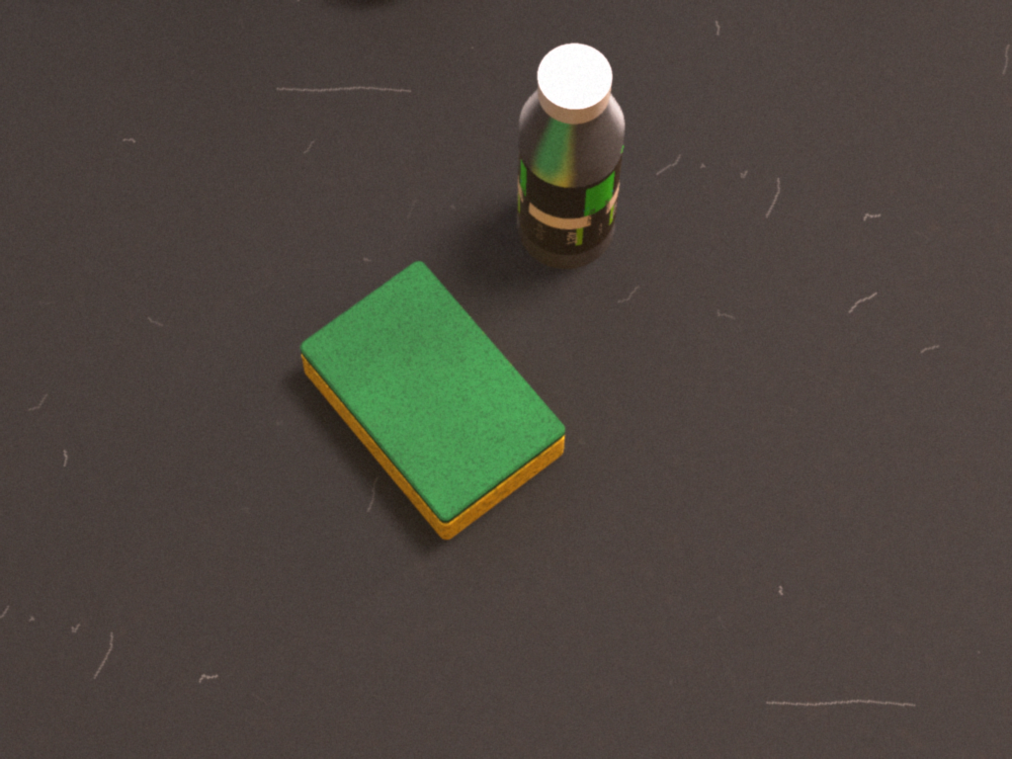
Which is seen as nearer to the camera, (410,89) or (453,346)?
(453,346)

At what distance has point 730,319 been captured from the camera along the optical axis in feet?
3.581

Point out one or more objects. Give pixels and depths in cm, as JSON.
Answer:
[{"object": "sponge", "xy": [433, 399], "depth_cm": 104.5}]

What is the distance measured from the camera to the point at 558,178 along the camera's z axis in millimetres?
1018

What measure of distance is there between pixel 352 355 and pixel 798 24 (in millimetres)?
278

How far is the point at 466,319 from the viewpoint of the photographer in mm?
1060

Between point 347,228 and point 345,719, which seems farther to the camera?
point 347,228

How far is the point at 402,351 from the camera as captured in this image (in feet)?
3.457

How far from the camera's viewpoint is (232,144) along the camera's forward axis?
1.124m

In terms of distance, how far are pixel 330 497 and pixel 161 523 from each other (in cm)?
7.4

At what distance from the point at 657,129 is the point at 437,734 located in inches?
12.01

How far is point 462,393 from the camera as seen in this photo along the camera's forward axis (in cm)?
104.6

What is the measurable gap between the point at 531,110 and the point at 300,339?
0.162 metres

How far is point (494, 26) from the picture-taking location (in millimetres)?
1148

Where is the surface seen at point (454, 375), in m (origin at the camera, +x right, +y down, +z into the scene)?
(-0.023, -0.002, 1.050)

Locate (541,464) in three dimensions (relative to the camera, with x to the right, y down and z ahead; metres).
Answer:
(0.015, 0.037, 1.055)

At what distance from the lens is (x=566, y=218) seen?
1.052 meters
